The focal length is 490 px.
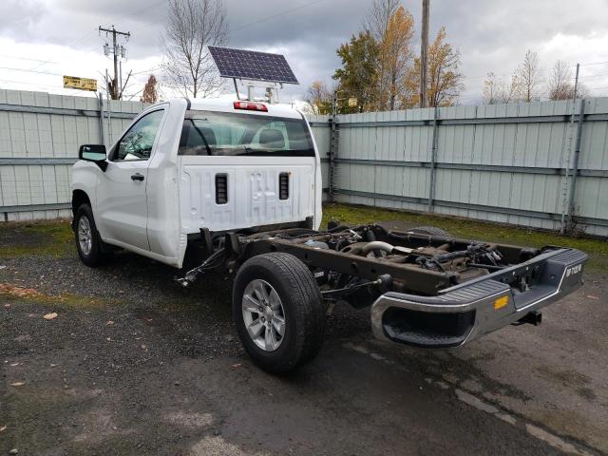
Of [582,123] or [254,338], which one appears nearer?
[254,338]

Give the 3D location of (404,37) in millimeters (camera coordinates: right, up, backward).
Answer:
(6198, 11778, -30234)

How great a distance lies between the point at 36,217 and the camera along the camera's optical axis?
10234 millimetres

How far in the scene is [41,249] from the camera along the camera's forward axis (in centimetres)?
776

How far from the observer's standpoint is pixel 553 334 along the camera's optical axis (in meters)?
4.65

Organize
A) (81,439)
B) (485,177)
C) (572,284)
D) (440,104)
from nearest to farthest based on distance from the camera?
(81,439)
(572,284)
(485,177)
(440,104)

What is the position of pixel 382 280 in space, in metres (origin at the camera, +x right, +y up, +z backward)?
(0.52, -0.35, -3.23)

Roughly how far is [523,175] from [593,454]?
788 cm

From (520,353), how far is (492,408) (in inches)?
43.3

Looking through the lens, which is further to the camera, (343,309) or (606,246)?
(606,246)

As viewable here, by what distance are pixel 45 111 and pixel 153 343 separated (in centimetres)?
783

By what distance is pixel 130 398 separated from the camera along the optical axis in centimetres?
328

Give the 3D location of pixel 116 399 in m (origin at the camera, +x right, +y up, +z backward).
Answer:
(-1.25, -1.15, -3.27)

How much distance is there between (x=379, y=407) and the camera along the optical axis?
327 cm

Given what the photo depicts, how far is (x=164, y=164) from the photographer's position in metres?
4.52

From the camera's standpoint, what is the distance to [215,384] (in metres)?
3.51

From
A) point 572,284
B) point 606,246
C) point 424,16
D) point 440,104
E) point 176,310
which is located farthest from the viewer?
point 440,104

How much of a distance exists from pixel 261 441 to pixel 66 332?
8.04 feet

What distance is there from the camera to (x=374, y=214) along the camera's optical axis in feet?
39.4

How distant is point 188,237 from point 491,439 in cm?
309

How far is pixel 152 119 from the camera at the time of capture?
5066 mm

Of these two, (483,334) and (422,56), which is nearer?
(483,334)

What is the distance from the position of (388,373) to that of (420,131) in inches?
347
